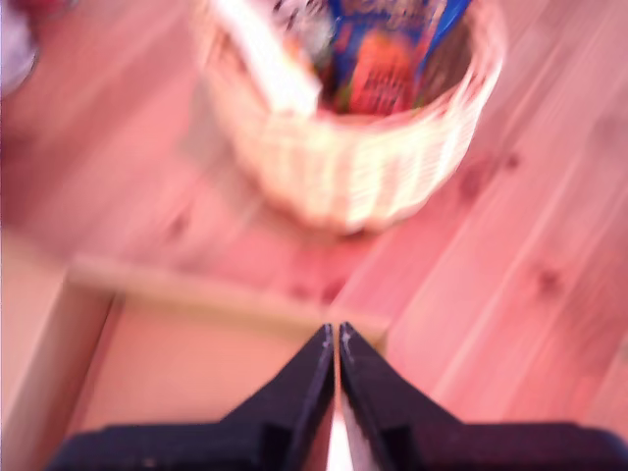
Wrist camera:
The distance from the camera to the point at (544, 96) is 391 mm.
Looking at the dark blue bag at (387, 49) and the point at (122, 261), what sits nearer the lens is the dark blue bag at (387, 49).
The woven basket at (362, 167) sits 242 mm from the camera.
distance from the dark blue bag at (387, 49) to the point at (555, 55) is roughly 209 mm
The depth of the point at (501, 314) is 328 mm.
The point at (502, 132) appears at a camera distance of 379 mm.
